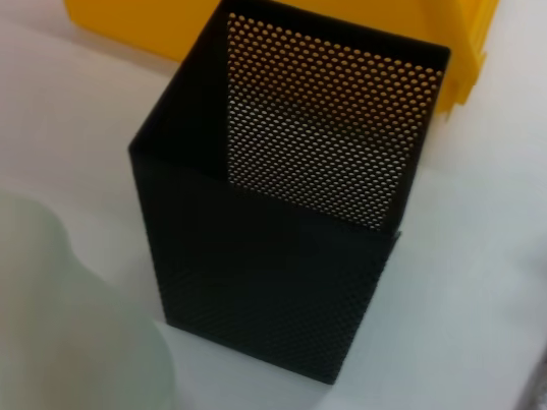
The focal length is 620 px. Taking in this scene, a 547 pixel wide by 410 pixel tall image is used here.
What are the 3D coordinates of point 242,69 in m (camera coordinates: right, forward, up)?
(-0.011, 0.215, 0.047)

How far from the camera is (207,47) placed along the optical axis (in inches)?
7.39

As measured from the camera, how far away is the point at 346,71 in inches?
7.94

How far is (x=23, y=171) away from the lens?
28.6cm

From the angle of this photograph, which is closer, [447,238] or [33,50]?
[447,238]

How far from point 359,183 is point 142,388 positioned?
0.369ft

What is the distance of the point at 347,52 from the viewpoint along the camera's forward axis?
0.641 ft

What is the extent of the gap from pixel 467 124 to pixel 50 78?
0.213m

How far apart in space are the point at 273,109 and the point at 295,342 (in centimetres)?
8.4

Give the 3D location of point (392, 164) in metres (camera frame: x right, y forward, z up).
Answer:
(0.043, 0.227, 0.015)

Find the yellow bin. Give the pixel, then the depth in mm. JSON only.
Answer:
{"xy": [156, 7], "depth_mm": 299}

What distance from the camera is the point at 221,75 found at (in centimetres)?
21.2

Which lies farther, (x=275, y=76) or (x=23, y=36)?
(x=23, y=36)

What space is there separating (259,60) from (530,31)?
0.214m

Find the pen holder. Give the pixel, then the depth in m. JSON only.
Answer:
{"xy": [283, 235], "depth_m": 0.163}

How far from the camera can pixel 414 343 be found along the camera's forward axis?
24.8 centimetres

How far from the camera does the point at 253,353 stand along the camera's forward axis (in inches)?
9.36

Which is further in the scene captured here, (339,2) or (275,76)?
(339,2)

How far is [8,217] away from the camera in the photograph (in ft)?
0.706
